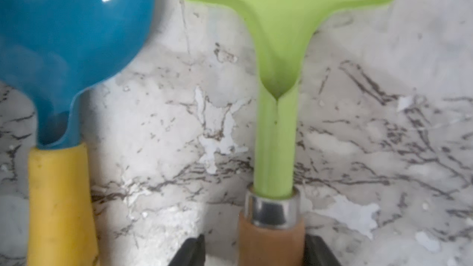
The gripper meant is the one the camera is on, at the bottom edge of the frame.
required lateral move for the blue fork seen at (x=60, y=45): Left
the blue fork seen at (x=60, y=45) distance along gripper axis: 0.025 m
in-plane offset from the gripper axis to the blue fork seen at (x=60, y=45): Left by 0.066 m, then up by 0.068 m
